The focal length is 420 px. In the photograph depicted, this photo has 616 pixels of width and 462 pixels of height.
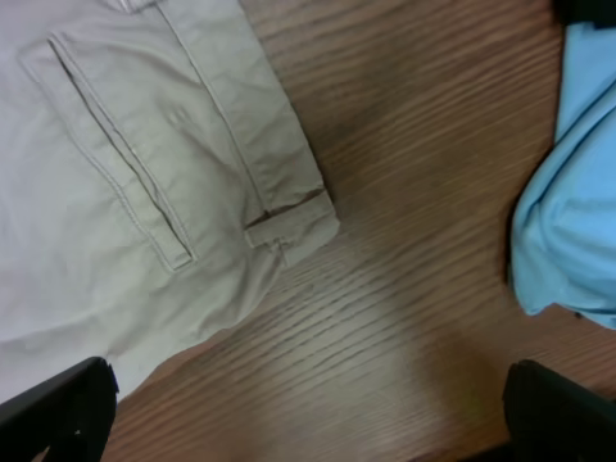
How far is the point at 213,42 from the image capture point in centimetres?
22.9

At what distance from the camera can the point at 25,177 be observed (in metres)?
0.25

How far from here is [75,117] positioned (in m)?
0.24

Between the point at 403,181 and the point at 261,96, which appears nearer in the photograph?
the point at 261,96

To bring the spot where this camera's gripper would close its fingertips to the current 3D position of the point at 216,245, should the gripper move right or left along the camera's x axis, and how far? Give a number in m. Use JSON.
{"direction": "left", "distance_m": 0.058}

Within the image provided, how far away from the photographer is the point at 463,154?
10.18 inches

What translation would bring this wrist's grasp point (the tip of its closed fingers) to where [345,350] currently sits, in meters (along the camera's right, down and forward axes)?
(0.027, 0.052, 0.206)

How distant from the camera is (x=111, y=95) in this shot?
235 millimetres

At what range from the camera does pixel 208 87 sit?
0.776 feet

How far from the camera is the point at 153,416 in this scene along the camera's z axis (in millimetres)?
308

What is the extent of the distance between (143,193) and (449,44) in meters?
0.20

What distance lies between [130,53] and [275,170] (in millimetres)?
102

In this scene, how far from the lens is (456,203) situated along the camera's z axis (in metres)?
0.27

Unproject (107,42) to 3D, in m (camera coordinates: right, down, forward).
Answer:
(-0.110, -0.103, 0.226)

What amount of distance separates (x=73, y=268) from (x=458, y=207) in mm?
251

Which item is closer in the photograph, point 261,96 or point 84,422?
point 84,422

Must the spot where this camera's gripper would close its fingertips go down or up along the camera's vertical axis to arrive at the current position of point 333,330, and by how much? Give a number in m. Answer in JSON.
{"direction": "down", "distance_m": 0.036}

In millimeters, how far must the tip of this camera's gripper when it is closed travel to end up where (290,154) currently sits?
175

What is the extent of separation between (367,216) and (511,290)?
0.394 ft

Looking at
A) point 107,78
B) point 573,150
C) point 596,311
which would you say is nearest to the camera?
point 107,78

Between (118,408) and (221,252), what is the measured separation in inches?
5.84

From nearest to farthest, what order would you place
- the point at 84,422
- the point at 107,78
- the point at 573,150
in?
the point at 84,422, the point at 107,78, the point at 573,150

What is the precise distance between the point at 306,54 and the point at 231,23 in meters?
0.04

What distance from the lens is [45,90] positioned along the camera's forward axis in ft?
0.76

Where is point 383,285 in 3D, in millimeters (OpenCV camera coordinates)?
(51, 37, 285)

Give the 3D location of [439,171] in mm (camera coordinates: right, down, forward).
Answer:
(83, -38, 261)

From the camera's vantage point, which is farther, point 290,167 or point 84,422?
point 290,167
